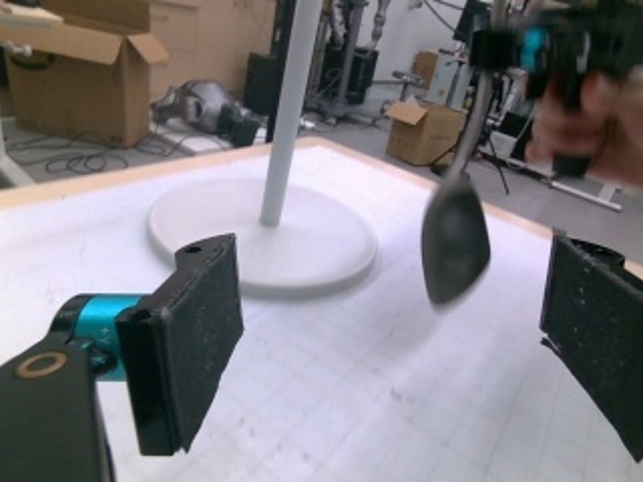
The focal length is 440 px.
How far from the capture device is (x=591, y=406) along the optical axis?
28.9cm

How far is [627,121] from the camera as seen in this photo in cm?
26.1

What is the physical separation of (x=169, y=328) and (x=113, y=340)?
0.52 inches

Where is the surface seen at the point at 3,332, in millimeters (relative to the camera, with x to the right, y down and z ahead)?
(-181, 52, 260)

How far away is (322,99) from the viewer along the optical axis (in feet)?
11.826

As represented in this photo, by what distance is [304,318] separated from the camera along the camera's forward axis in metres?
0.319

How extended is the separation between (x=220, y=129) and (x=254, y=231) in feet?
7.284

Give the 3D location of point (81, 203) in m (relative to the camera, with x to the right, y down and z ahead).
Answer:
(-0.213, -0.033, 0.401)

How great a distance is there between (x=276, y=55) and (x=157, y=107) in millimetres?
1038

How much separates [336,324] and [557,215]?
9.232ft

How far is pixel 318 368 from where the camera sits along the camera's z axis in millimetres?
278

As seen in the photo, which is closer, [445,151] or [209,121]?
[209,121]

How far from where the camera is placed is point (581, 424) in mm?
273

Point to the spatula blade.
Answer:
[453, 242]

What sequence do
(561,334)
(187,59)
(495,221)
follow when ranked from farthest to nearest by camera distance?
1. (187,59)
2. (495,221)
3. (561,334)

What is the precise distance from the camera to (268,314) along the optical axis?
316mm

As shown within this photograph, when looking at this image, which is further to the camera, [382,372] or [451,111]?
[451,111]

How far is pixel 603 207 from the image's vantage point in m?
3.037
